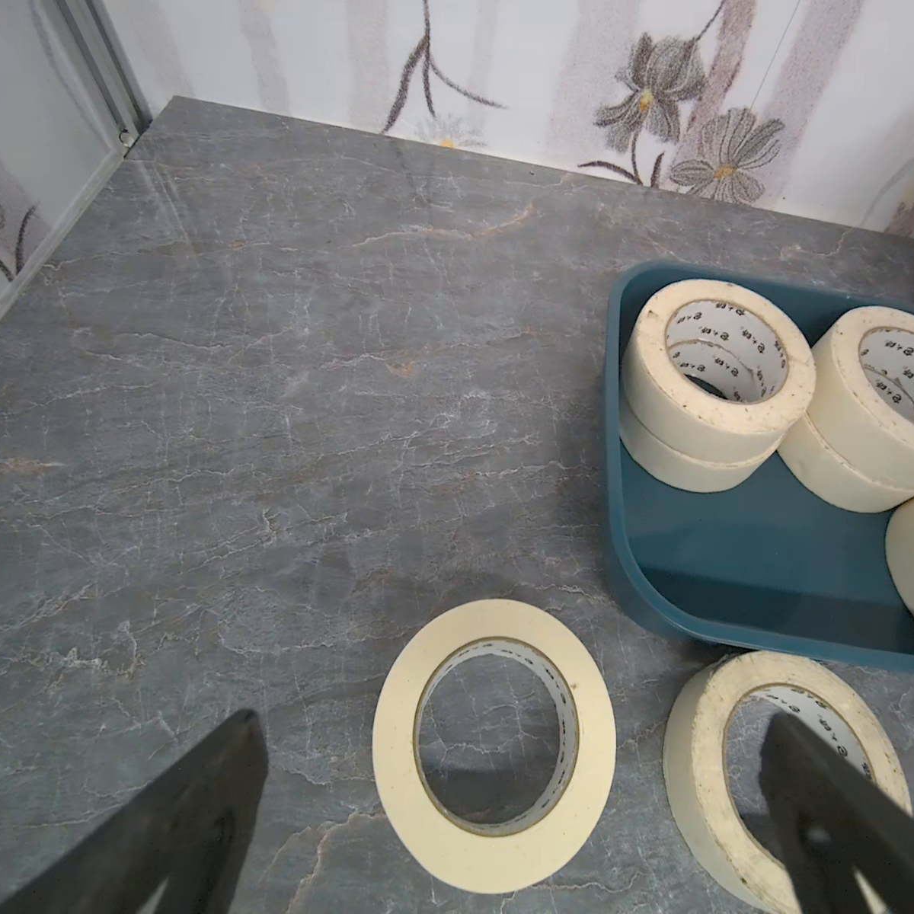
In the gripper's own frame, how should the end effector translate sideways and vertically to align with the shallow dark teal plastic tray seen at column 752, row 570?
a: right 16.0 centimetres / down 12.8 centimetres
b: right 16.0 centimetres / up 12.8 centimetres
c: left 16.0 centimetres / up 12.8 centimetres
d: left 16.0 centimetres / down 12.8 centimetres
a: right 16.0 centimetres / down 12.8 centimetres
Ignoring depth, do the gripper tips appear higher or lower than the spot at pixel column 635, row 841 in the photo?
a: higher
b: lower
a: higher
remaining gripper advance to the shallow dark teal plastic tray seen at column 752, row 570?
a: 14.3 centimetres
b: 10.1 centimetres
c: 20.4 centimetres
c: 20.4 centimetres
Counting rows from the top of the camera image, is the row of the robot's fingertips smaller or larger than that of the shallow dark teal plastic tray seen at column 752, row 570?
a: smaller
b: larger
b: larger
